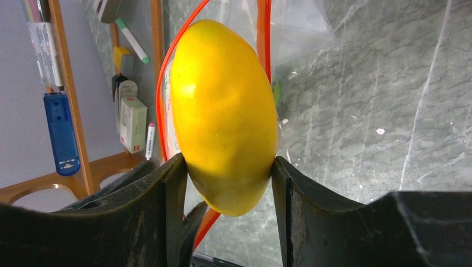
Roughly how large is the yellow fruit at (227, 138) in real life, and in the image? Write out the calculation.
Physical size ~ 10.4 cm
Opposite edges: (213, 20), (236, 215)
Apparent size = sqrt((236 - 213)**2 + (215 - 20)**2) = 196 px
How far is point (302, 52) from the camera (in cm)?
28.1
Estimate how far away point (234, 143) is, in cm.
10.6
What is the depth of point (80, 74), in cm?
61.9
